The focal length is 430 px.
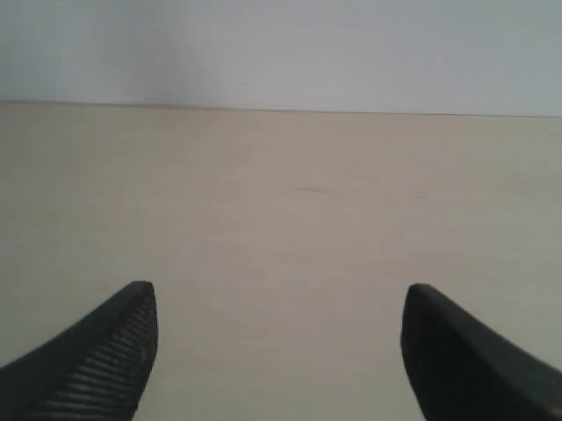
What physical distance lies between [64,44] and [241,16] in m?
0.22

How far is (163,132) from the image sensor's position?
571 mm

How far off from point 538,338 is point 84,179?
50.0cm

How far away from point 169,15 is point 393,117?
0.31 meters

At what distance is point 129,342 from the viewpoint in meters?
0.10

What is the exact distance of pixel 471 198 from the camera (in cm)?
48.9

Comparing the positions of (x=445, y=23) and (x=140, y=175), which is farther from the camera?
(x=140, y=175)

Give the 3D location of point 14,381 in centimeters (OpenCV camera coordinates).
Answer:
(-4.3, 3.0, 7.0)

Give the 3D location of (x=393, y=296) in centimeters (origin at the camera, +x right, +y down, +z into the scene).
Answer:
(10.8, 9.7, 41.2)

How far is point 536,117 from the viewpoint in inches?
22.52

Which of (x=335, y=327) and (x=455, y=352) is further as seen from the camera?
(x=335, y=327)

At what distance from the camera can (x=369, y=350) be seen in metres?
0.38

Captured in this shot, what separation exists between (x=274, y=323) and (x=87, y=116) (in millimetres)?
392

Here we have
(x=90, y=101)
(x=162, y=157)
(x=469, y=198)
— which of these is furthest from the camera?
(x=90, y=101)

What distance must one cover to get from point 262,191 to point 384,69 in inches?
8.06

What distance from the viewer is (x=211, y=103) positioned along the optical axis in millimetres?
574

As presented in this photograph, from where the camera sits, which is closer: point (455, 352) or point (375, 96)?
point (455, 352)

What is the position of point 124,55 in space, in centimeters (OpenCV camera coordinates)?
(-18.7, -16.7, 52.5)

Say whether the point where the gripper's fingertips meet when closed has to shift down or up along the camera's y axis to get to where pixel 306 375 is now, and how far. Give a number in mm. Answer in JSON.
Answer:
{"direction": "down", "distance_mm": 121}

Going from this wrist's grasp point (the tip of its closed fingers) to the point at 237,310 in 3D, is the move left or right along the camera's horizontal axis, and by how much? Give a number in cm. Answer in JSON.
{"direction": "left", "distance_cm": 3.9}

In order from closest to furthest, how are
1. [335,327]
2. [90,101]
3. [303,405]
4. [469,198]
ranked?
1. [303,405]
2. [335,327]
3. [469,198]
4. [90,101]

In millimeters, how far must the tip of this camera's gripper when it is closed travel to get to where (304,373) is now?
276

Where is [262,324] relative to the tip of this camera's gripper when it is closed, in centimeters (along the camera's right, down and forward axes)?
(-1.6, 8.7, 27.7)

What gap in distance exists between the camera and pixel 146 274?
17.07 inches

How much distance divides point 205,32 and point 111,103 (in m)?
0.18

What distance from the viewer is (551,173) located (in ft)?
1.68

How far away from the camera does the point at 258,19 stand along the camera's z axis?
1.561ft
